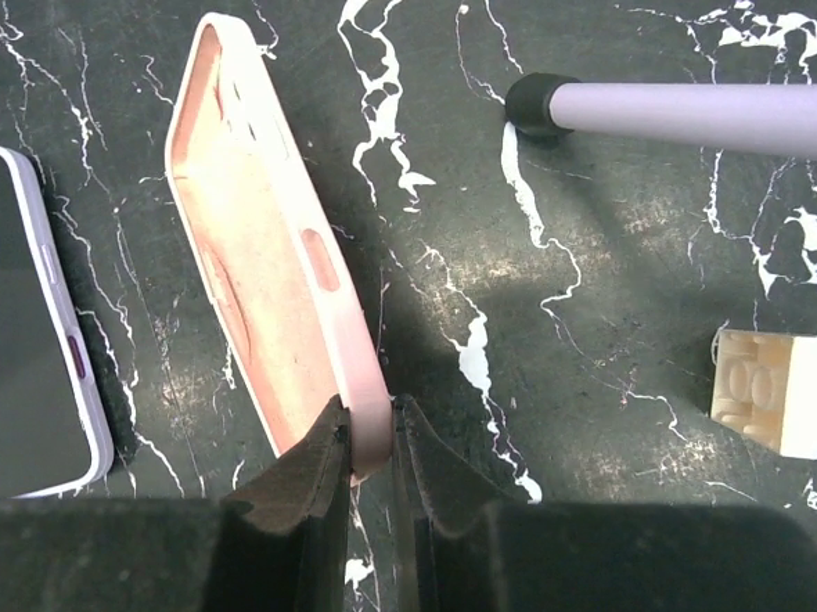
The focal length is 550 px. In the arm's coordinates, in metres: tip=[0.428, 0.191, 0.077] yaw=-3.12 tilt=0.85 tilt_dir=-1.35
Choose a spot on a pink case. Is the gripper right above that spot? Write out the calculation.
Pink case: pixel (274, 276)
Going straight down, the gripper lands at: (373, 409)
Error right in the image: about -0.043 m
Error up in the image: about 0.040 m
Image right, in the arm's axes = (cos(yaw), sin(yaw)) = (cos(-3.12), sin(-3.12)) = (-1.000, -0.022)
Image up, in the arm's axes = (-sin(yaw), cos(yaw)) = (0.022, -1.000)
Move = error right * image right + error up * image up = -0.043 * (-1.000, -0.022) + 0.040 * (0.022, -1.000) = (0.044, -0.039) m
Target = tip + move = (0.428, 0.191) + (0.044, -0.039) = (0.472, 0.152) m
Length of the move = sqrt(0.044^2 + (-0.039)^2) = 0.059 m
Lined up (within 0.02 m)? 0.059 >= 0.02, so no
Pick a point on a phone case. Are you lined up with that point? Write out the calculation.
Phone case: pixel (28, 194)
Going straight down, the gripper lands at: (373, 409)
Error right in the image: about -0.161 m
Error up in the image: about 0.078 m
Image right, in the arm's axes = (cos(yaw), sin(yaw)) = (cos(-3.12), sin(-3.12)) = (-1.000, -0.022)
Image up, in the arm's axes = (-sin(yaw), cos(yaw)) = (0.022, -1.000)
Move = error right * image right + error up * image up = -0.161 * (-1.000, -0.022) + 0.078 * (0.022, -1.000) = (0.163, -0.074) m
Target = tip + move = (0.428, 0.191) + (0.163, -0.074) = (0.591, 0.117) m
Length of the move = sqrt(0.163^2 + (-0.074)^2) = 0.179 m
Lined up (within 0.02 m)? 0.179 >= 0.02, so no
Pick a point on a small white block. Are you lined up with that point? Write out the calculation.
Small white block: pixel (767, 400)
Going straight down, the gripper lands at: (373, 409)
Error right in the image: about 0.107 m
Error up in the image: about 0.003 m
Image right, in the arm's axes = (cos(yaw), sin(yaw)) = (cos(-3.12), sin(-3.12)) = (-1.000, -0.022)
Image up, in the arm's axes = (-sin(yaw), cos(yaw)) = (0.022, -1.000)
Move = error right * image right + error up * image up = 0.107 * (-1.000, -0.022) + 0.003 * (0.022, -1.000) = (-0.107, -0.005) m
Target = tip + move = (0.428, 0.191) + (-0.107, -0.005) = (0.321, 0.186) m
Length of the move = sqrt((-0.107)^2 + (-0.005)^2) = 0.107 m
Lined up (within 0.02 m)? 0.107 >= 0.02, so no
